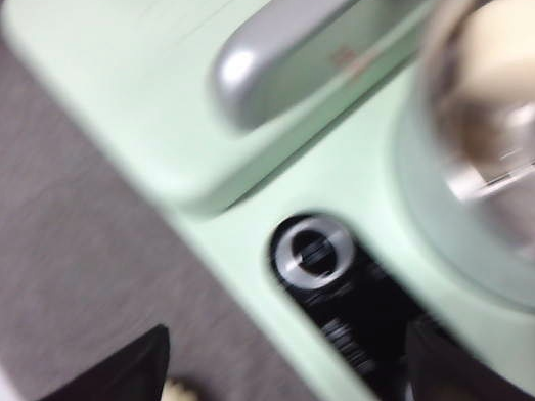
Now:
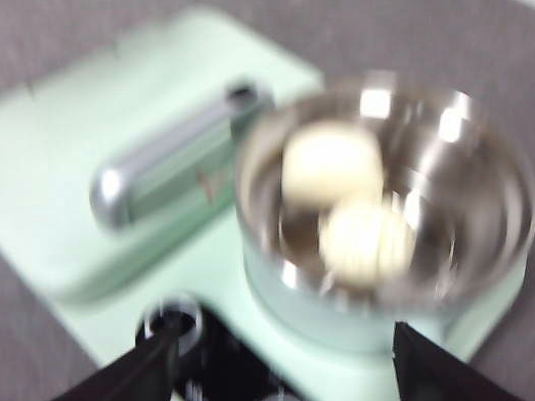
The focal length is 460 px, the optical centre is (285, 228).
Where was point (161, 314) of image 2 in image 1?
[300, 237]
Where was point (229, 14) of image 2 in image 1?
out of view
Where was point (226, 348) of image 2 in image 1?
[366, 277]
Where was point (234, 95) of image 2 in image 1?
out of view
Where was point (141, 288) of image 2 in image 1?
[268, 193]
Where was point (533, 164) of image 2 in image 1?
out of view
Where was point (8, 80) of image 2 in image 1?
out of view
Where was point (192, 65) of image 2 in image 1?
out of view
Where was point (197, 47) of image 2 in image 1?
out of view
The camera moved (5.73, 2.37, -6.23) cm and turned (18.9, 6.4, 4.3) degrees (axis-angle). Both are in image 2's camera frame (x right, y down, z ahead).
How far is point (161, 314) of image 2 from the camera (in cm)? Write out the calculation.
In image 1: (300, 237)
Lens distortion: small
Corrected for the turn = (300, 237) rotated by (-18.9, -6.4, -4.3) degrees = (254, 397)
Shift in x = 254 − 161 = 93 px
Pixels from centre = 254 − 285 = -31 px
Depth = (focal length × move right − pixels from centre × move ahead) / shift = (460 × 5.73 − (-31) × (-6.23)) / 93 = (2635.8 − 193.13) / 93 = 2442.67 / 93 = 26.3 cm
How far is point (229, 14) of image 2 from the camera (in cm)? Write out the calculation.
In image 1: out of view, so can't triangulate
Depth by eye ≈ 54.0 cm
